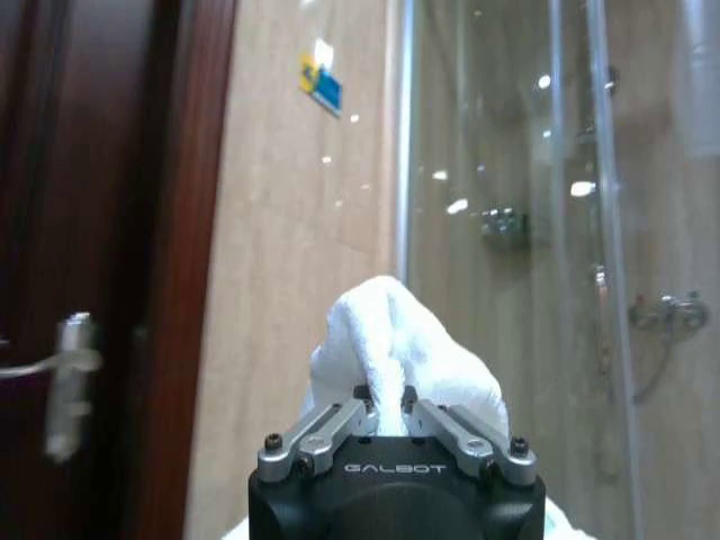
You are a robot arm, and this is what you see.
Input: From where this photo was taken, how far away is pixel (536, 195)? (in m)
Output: 0.789 meters
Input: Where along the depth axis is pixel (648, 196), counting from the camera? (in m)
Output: 0.992 meters
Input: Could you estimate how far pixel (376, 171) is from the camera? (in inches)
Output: 36.8 inches
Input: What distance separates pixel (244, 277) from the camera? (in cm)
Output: 64.0 centimeters
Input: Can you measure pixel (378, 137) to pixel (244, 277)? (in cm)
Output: 47.8 centimeters
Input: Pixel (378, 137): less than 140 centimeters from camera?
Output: yep
